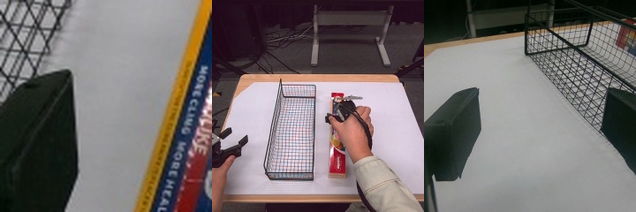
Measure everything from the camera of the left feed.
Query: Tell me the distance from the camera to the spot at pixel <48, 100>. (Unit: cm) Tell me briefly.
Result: Maybe 8.4 cm.
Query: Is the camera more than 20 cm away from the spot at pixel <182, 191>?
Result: Nope.
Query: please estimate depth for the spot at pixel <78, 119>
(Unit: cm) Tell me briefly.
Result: Estimated at 20.6 cm.
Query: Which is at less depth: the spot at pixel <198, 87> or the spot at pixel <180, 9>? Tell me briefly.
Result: Closer: the spot at pixel <198, 87>
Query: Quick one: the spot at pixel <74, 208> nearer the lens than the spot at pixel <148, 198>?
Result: Nope.
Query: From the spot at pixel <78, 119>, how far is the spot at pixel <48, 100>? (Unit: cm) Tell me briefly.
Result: Straight line: 12.2 cm.
